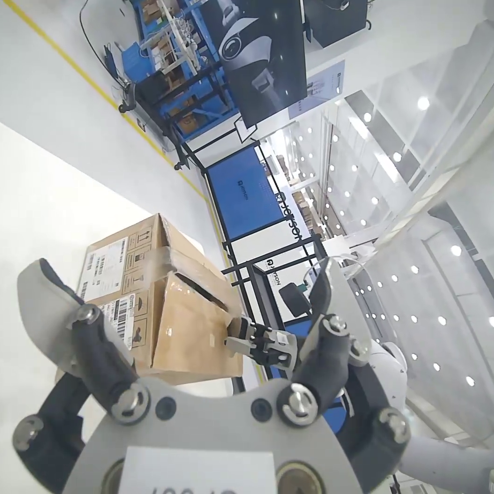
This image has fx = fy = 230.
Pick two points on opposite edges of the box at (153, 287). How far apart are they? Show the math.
Real span ≈ 31.4 cm
Opposite edges: (113, 234), (222, 377)
Span in the image = √((222 - 113)² + (377 - 234)²) = 180 px
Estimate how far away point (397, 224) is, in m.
4.19
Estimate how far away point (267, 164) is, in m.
3.69
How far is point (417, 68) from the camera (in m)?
3.21
